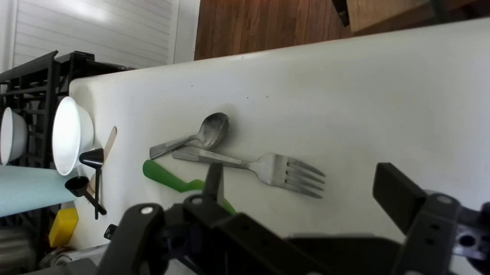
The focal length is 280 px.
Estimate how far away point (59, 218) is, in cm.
51.5
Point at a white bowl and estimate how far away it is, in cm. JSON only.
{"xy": [71, 135], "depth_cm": 51.2}
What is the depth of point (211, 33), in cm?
180.8
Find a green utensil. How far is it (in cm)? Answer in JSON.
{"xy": [164, 175], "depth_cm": 33.6}
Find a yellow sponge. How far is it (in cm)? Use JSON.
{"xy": [63, 227], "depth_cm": 52.0}
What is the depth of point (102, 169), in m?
0.465
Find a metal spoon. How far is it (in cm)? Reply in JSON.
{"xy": [214, 129], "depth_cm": 27.0}
